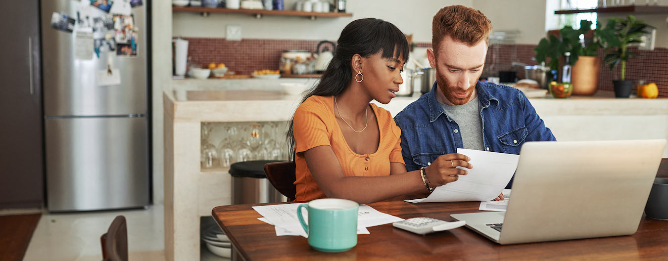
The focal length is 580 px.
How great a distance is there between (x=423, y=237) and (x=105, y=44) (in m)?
3.38

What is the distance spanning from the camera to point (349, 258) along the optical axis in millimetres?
961

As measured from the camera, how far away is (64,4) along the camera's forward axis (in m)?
3.80

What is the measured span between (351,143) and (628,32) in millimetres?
2291

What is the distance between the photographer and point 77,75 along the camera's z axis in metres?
3.86

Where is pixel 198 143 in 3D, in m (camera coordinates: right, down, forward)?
(-0.56, 0.05, 2.41)

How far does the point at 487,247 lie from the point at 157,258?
247 cm

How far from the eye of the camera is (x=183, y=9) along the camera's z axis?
4.57 metres

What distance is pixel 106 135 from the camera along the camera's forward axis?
3984 mm

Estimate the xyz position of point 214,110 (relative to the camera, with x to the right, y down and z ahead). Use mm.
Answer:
(-493, -83, 2408)

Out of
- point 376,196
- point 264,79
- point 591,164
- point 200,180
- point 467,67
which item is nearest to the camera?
point 591,164

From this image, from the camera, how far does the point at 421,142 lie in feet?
5.77

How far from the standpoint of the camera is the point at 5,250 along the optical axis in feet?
10.5

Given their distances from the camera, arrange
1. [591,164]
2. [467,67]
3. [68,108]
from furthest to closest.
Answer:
[68,108], [467,67], [591,164]

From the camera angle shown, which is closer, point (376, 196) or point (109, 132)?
point (376, 196)

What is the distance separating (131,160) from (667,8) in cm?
344

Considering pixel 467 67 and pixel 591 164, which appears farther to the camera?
pixel 467 67

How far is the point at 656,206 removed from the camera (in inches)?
49.7

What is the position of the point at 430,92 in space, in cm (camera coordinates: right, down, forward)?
(30, -12, 181)

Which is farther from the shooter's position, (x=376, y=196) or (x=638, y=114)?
(x=638, y=114)

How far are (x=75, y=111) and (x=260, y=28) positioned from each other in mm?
1801

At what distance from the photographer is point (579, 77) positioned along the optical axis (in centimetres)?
322

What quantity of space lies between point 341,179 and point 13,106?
331 cm
